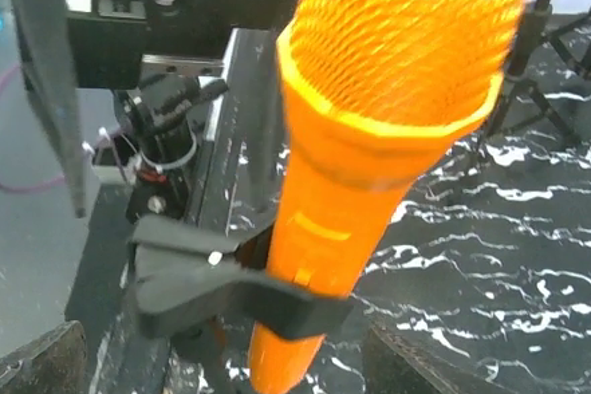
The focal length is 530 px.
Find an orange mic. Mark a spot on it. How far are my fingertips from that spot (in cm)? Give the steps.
Where the fingertips would meet: at (220, 336), depth ≈ 14.9 cm
Orange mic: at (393, 46), depth ≈ 10.1 cm
Ahead = object depth - fingertip depth = 10.1 - 14.9 = -4.8 cm
Right of the fingertips ≈ 3.4 cm
Down from the fingertips ≈ -6.2 cm
Distance = sqrt(ahead^2 + right^2 + down^2) = sqrt((-4.8)^2 + 3.4^2 + (-6.2)^2) = 8.5 cm
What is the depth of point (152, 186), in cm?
60.0
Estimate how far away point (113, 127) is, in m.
0.665
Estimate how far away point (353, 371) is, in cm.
46.6
